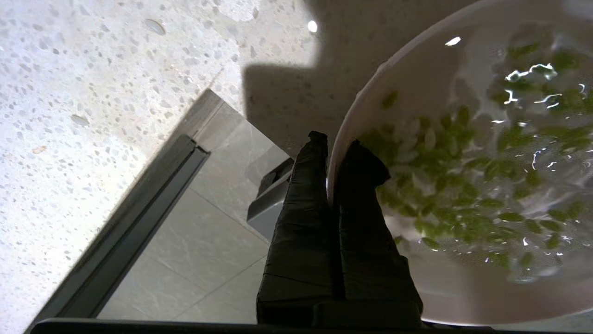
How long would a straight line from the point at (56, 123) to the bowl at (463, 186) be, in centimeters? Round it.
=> Roughly 20 centimeters in a straight line.
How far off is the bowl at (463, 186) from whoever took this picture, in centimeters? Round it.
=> Looks like 14 centimeters.
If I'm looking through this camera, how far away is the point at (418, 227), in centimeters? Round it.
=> The point at (418, 227) sits about 15 centimeters away.
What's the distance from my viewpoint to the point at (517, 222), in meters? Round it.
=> About 0.14 meters from the camera.
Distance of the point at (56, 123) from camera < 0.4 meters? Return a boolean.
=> true
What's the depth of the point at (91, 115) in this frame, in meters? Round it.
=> It's about 0.15 meters away.
